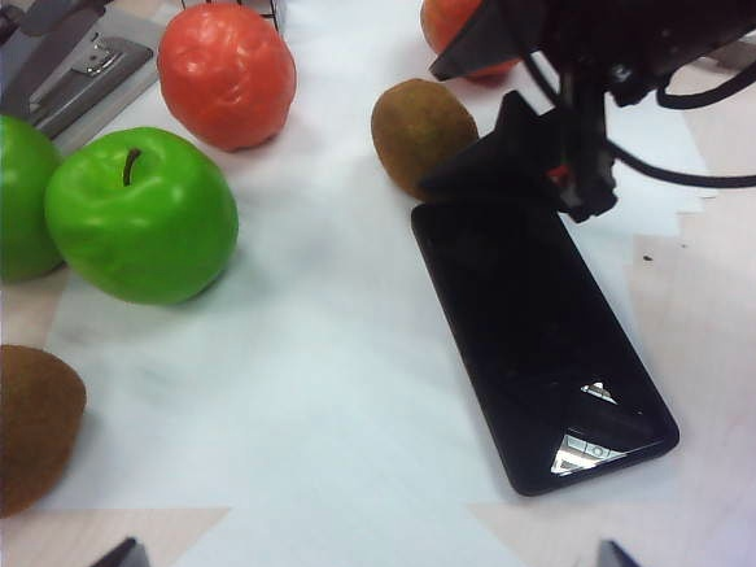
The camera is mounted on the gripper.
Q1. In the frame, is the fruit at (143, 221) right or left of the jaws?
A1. Left.

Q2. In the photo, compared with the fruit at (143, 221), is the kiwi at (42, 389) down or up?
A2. Down.

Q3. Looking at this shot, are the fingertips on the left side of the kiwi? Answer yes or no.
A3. No.

